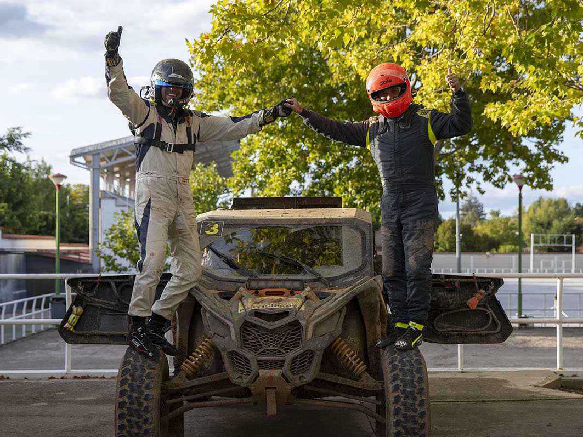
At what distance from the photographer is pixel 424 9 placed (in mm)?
9338

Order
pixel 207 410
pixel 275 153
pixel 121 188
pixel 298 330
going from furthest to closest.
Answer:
pixel 121 188
pixel 275 153
pixel 207 410
pixel 298 330

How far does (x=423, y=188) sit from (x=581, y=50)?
19.2 feet

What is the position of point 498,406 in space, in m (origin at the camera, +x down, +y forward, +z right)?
(1.93, 7.17, 2.13)

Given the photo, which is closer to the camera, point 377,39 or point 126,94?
point 126,94

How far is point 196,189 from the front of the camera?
29.1 metres

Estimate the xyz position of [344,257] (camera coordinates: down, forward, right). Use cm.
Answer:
(34, 600, 45)

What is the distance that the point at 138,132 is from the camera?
565 centimetres

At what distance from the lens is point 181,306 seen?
557 cm

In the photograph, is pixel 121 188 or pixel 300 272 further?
pixel 121 188

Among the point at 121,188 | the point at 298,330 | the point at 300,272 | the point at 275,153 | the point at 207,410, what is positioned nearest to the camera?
the point at 298,330

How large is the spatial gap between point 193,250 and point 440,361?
31.8ft

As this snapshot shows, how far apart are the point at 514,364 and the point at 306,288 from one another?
9.14 m

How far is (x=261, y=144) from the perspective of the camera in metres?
21.5

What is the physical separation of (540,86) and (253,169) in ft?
48.9

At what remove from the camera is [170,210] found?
5481 millimetres

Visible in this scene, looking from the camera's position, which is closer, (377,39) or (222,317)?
(222,317)

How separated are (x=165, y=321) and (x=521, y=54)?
5.22 metres

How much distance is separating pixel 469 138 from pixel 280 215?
640 inches

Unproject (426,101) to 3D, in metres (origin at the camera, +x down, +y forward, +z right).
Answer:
(-2.11, 12.63, 2.44)

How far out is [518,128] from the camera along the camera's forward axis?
1017 centimetres

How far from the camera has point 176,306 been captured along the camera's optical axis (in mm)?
5441

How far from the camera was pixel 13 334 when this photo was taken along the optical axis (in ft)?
63.0
